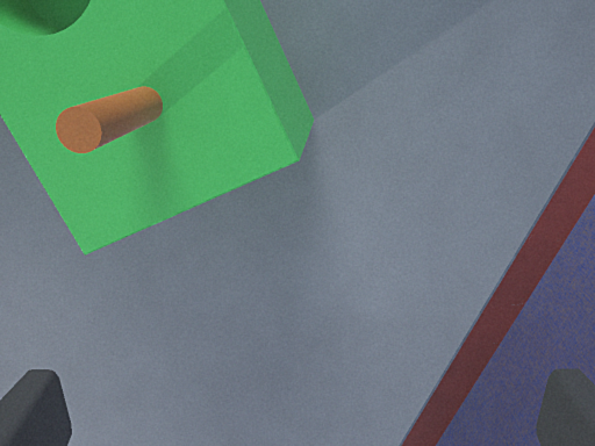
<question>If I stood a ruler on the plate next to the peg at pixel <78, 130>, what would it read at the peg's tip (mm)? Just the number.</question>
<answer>43</answer>
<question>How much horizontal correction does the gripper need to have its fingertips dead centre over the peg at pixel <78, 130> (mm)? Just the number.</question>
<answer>69</answer>
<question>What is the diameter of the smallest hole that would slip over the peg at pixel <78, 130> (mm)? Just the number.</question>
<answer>10</answer>
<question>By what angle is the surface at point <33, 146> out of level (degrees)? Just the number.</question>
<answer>0</answer>
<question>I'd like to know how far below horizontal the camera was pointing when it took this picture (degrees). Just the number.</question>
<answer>71</answer>
